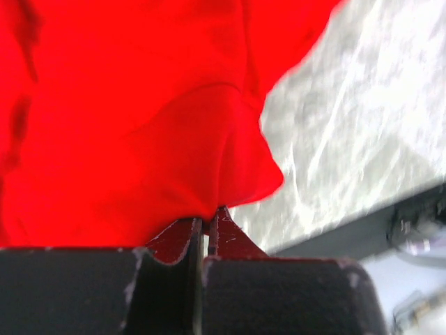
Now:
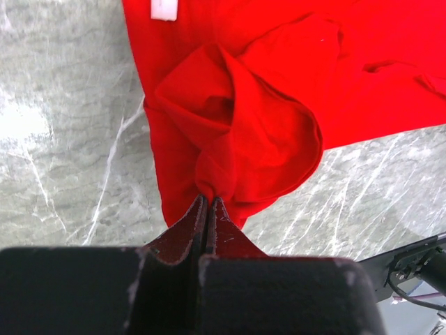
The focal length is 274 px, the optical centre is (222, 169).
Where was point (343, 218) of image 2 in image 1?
[303, 183]
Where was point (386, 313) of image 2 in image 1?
[407, 258]
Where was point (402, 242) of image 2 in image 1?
[402, 189]
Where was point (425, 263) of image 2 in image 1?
[438, 205]
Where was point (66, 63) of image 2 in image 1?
out of view
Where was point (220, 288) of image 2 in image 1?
on the gripper
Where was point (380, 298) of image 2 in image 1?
[391, 246]
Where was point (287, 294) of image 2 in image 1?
on the gripper
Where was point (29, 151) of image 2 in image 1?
out of view
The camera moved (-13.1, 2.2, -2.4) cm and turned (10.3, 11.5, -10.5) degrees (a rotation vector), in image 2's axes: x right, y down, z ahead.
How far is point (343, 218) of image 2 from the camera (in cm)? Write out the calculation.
In image 1: (303, 183)
Lens distortion: small
Corrected for the turn = (303, 183) rotated by (-10.3, -11.5, 10.5) degrees = (239, 241)
Disparity in x = 239 − 343 = -104 px
Pixels from centre = 239 − 222 = 17 px
Depth = (focal length × move right − pixels from centre × move ahead) ÷ disparity = (274 × (-13.1) − 17 × (-2.4)) ÷ (-104) = (-3589.4 − (-40.8)) ÷ (-104) = -3548.6 ÷ (-104) = 34.1 cm
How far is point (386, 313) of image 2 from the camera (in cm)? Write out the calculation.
In image 1: (407, 258)
Lens distortion: small
Corrected for the turn = (407, 258) rotated by (-10.3, -11.5, 10.5) degrees = (325, 331)
Disparity in x = 325 − 386 = -61 px
Pixels from centre = 325 − 222 = 103 px
Depth = (focal length × move right − pixels from centre × move ahead) ÷ disparity = (274 × (-13.1) − 103 × (-2.4)) ÷ (-61) = (-3589.4 − (-247.2)) ÷ (-61) = -3342.2 ÷ (-61) = 54.8 cm
